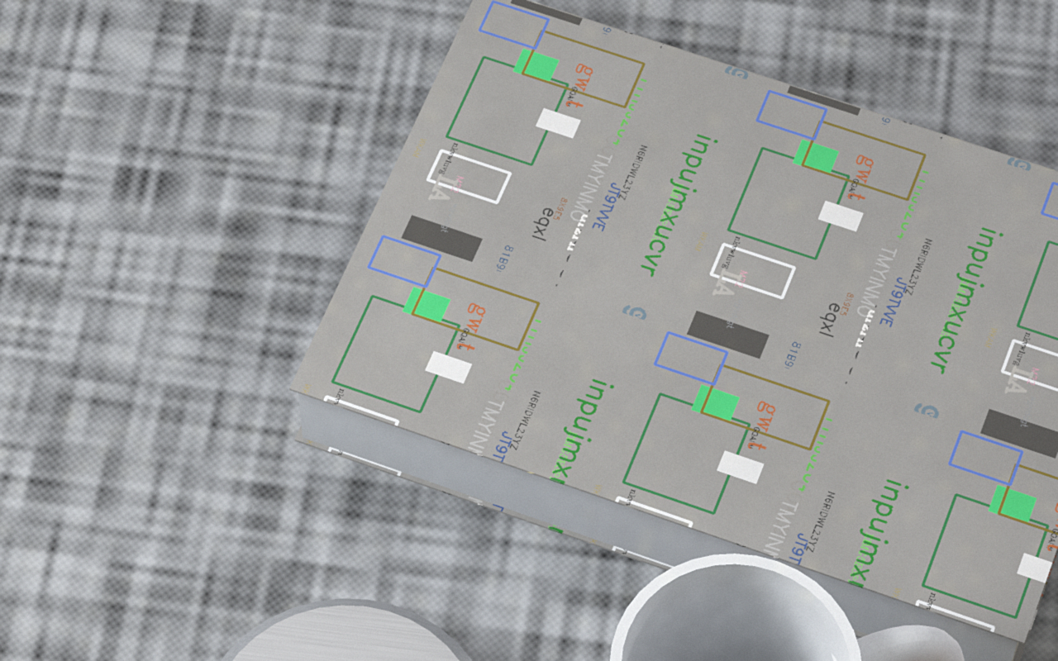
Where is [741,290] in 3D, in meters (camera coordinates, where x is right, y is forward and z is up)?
(0.064, 1.106, 0.012)

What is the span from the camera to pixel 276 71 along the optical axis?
3.880ft

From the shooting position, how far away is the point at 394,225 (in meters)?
1.116

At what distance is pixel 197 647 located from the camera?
1085mm

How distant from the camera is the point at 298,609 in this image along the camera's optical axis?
3.461ft

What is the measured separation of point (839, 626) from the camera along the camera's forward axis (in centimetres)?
96.7

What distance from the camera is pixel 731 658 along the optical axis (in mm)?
1028

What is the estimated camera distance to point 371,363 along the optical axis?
3.586 ft

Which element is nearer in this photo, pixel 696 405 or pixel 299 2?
pixel 696 405

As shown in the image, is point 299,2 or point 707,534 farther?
point 299,2

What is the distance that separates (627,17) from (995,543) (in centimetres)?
23.0

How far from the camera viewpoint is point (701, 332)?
1.099 m

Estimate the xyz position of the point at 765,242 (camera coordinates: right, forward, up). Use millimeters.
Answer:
(71, 1114, 26)

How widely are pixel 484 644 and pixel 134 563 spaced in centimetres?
10.7

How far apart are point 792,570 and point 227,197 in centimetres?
26.8

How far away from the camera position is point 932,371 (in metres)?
1.093

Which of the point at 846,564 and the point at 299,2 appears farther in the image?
the point at 299,2

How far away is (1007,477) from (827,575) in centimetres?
6.2

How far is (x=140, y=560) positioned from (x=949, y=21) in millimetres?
317

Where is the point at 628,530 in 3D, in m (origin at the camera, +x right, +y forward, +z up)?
(0.029, 1.089, -0.059)

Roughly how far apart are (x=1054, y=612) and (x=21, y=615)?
0.304 m
